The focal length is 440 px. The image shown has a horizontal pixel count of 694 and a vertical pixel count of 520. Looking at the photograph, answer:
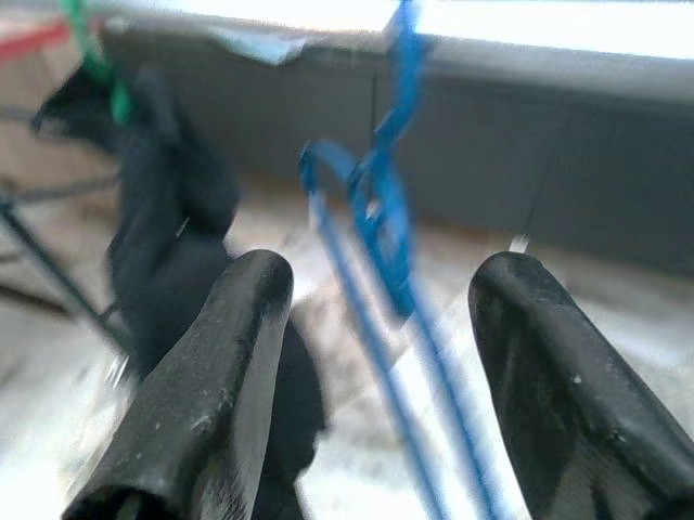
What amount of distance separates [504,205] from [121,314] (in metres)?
0.801

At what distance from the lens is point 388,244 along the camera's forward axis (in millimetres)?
123

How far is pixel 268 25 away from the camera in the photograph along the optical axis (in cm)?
90.5

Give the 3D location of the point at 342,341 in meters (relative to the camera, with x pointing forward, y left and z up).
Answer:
(0.957, 0.018, -0.177)

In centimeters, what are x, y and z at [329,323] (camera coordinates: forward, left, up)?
(99.2, 4.8, -14.1)

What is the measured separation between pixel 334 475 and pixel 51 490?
50.7 centimetres

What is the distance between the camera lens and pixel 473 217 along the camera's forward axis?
922 millimetres

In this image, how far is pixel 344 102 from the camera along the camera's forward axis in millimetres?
852

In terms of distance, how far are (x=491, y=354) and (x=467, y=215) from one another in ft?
2.854

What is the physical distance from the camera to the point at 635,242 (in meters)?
0.833

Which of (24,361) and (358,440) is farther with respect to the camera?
(24,361)

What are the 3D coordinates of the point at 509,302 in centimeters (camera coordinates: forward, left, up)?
(8.2, -3.0, -0.8)

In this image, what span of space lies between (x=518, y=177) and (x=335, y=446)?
62.1cm

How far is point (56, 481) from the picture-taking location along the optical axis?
0.771 metres

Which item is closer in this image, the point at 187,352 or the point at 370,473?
the point at 187,352

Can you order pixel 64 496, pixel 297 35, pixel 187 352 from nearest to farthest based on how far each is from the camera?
pixel 187 352
pixel 64 496
pixel 297 35

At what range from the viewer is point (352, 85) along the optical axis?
825 mm

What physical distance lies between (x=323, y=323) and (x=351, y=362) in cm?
12.2

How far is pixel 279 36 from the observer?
0.888m

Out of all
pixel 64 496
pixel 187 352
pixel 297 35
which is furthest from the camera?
pixel 297 35

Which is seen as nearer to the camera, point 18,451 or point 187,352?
point 187,352

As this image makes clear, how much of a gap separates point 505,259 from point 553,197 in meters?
0.837

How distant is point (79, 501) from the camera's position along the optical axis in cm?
5.0
